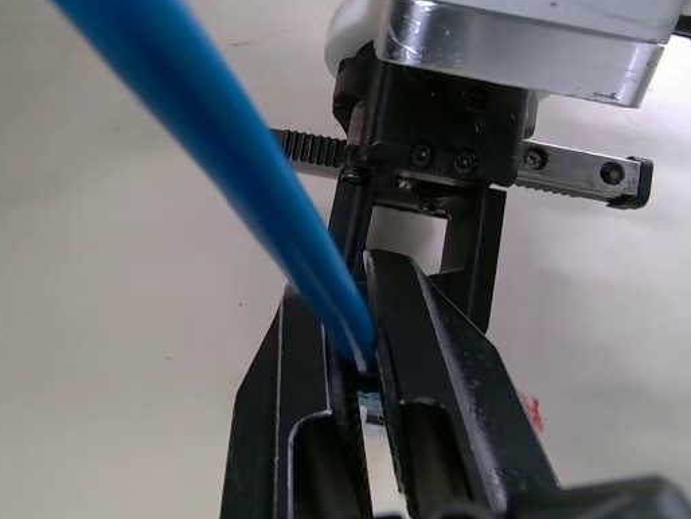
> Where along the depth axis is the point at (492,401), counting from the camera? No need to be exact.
about 63 mm
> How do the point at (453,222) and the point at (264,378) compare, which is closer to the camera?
the point at (264,378)
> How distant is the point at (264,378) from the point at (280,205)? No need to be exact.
about 27 mm
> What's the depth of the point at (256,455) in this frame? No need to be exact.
about 60 mm
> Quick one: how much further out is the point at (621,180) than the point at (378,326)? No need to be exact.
about 62 mm
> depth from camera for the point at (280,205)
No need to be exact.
about 52 mm
